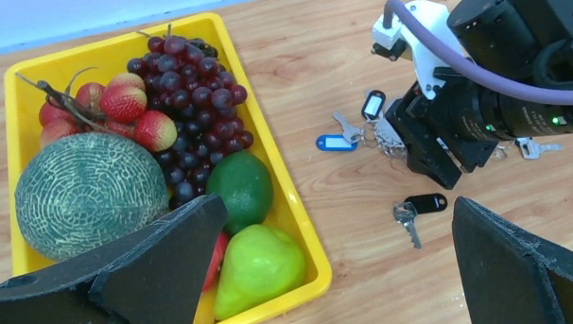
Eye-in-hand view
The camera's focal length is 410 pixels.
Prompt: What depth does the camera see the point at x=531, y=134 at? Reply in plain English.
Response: The camera sees the point at x=531, y=134 at a depth of 0.273 m.

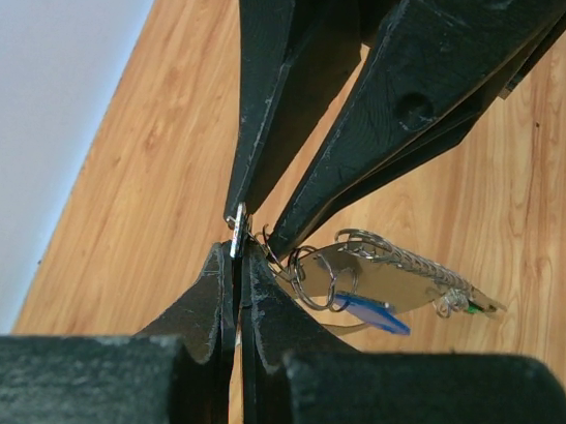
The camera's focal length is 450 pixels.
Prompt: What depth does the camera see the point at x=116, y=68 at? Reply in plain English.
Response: The camera sees the point at x=116, y=68 at a depth of 0.789 m.

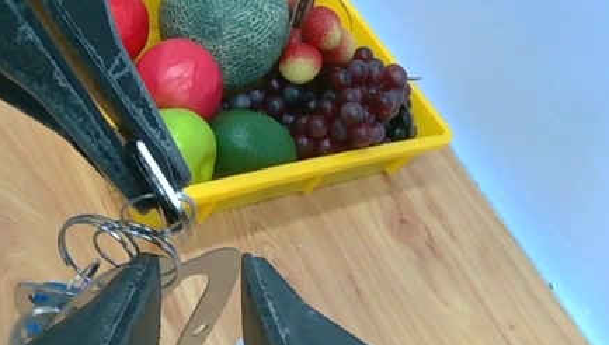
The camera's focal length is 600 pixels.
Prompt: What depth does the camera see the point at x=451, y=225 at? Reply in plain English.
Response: The camera sees the point at x=451, y=225 at a depth of 0.669 m.

